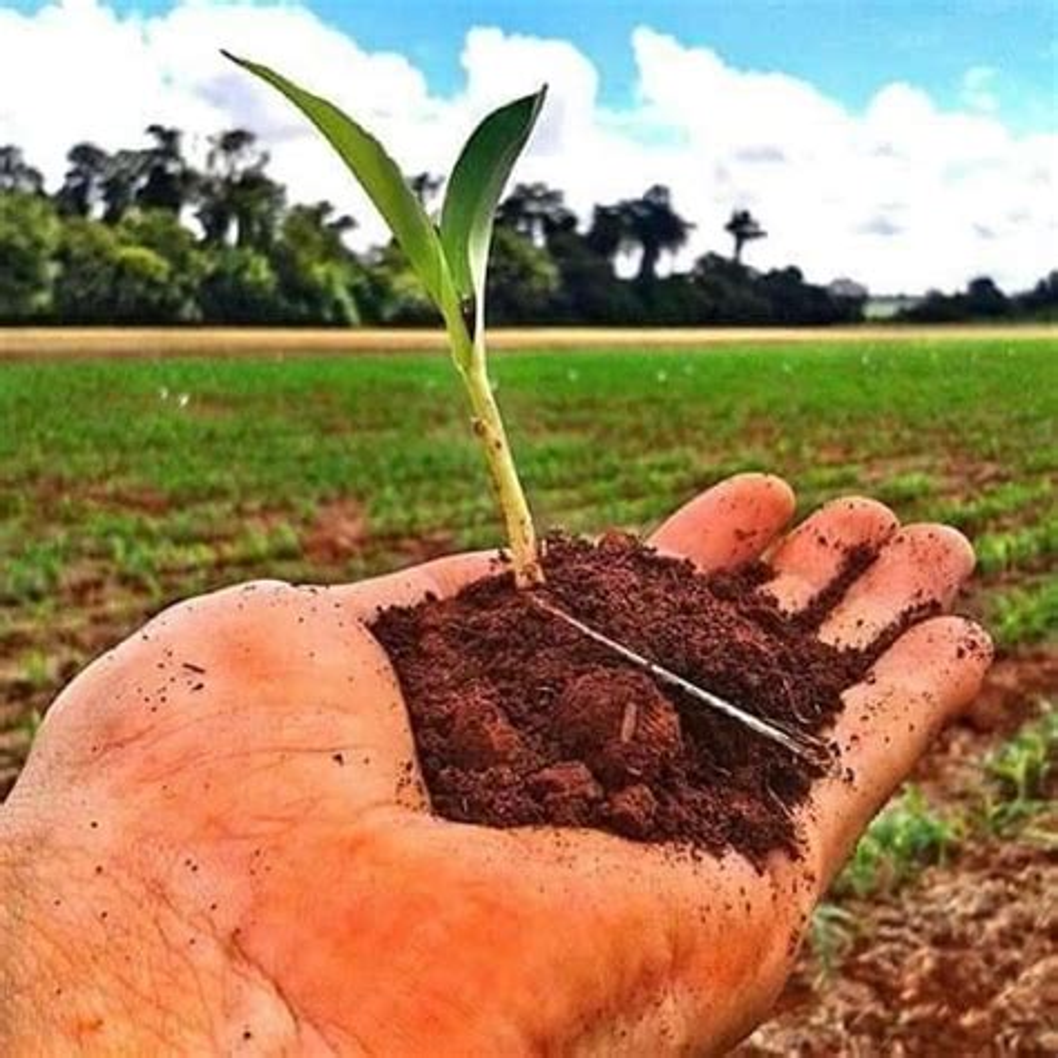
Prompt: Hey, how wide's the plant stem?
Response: Maybe 0.2 inches.

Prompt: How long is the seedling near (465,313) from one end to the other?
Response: Roughly 6.9 inches.

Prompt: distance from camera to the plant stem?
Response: It's roughly 21.8 inches from the lens.

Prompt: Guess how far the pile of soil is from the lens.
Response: That's 20.3 inches.

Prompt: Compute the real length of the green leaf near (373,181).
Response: Around 2.6 inches long.

